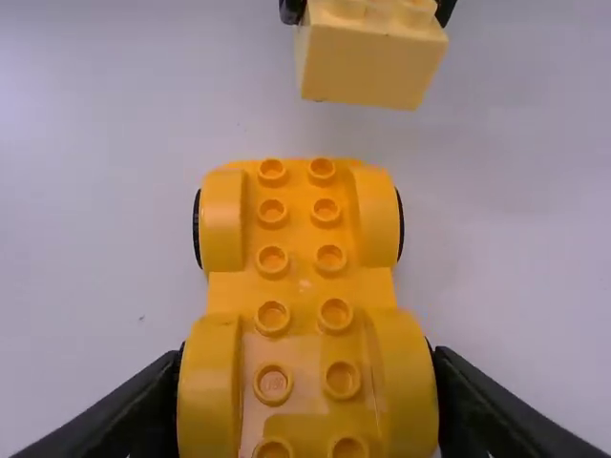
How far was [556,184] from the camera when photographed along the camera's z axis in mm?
151

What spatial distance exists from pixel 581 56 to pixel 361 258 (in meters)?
0.189

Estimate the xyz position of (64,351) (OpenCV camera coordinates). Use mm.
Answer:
(-72, 35, 110)

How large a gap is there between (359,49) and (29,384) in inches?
4.96

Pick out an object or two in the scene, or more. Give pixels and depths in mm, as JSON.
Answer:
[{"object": "block", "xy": [368, 59], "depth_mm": 88}]

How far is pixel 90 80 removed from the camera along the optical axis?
17.3 cm

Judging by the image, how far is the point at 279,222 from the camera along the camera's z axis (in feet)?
0.358

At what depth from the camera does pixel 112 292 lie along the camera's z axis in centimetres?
12.0

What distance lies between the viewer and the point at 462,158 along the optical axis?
0.156 m

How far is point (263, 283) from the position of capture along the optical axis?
0.102 m

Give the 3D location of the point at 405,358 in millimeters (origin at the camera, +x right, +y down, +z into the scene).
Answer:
(22, 28, 83)

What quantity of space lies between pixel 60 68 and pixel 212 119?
0.083 meters

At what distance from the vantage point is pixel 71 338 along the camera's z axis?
11.2cm

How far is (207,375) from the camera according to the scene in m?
0.078

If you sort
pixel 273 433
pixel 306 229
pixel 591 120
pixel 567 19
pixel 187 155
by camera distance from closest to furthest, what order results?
pixel 273 433, pixel 306 229, pixel 187 155, pixel 591 120, pixel 567 19

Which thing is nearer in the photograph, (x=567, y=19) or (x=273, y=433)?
(x=273, y=433)
